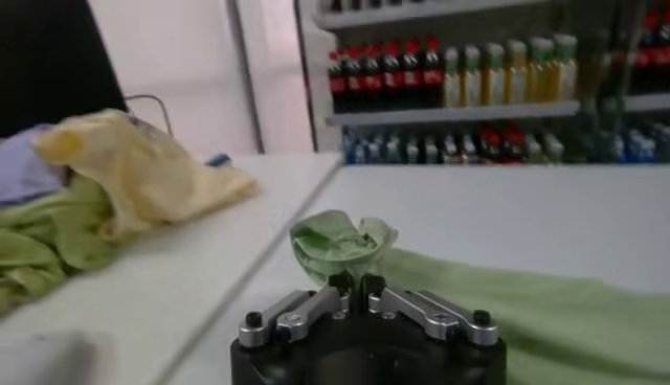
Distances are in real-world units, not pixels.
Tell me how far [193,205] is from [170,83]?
1888 millimetres

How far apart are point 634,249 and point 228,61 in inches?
81.74

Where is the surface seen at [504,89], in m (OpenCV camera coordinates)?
(0.579, -0.372, 1.195)

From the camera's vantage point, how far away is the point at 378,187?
505 mm

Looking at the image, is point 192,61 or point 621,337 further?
point 192,61

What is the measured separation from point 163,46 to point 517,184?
2119 mm

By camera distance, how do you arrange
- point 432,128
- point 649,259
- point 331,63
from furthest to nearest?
1. point 432,128
2. point 331,63
3. point 649,259

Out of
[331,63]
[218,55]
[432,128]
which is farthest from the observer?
[218,55]

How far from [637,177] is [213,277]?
53.3 centimetres

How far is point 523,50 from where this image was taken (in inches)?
45.15

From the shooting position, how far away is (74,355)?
0.269 metres

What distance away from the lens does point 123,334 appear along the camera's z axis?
0.933ft

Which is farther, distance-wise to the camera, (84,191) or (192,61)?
(192,61)

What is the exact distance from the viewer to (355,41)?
153.4 cm

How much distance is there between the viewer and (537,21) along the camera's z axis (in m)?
1.339

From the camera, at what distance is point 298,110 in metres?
2.150

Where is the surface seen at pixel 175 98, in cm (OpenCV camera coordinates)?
(-99.0, -58.8, 207.6)

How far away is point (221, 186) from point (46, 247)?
0.696 ft

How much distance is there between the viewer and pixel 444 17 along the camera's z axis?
1404 mm

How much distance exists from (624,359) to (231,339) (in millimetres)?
263

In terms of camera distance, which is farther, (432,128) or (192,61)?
(192,61)

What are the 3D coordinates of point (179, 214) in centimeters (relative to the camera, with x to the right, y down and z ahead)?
(-21.5, 2.6, 46.3)

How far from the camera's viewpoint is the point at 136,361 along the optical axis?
25.6cm
